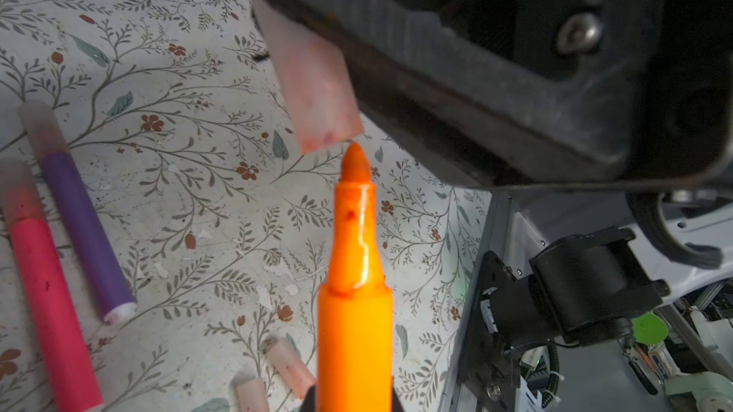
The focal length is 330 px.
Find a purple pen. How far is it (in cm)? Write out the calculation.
Location: (50, 149)
Edge pixels: (32, 100), (124, 321)
Span in the image = √((124 - 32)² + (321 - 100)²) = 239 px
Physical span ≈ 13.7 cm
Distance = focal length · physical span / span in the image = 330 · 13.7 / 239 = 18.9 cm
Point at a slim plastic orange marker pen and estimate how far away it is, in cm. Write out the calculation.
Location: (356, 301)
Edge pixels: (318, 326), (392, 327)
Span in the image = √((392 - 318)² + (327 - 326)²) = 74 px
Physical span ≈ 1.4 cm
Distance = focal length · physical span / span in the image = 330 · 1.4 / 74 = 6.2 cm
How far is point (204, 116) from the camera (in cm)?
28.1
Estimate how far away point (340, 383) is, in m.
0.061
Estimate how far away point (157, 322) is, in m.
0.190
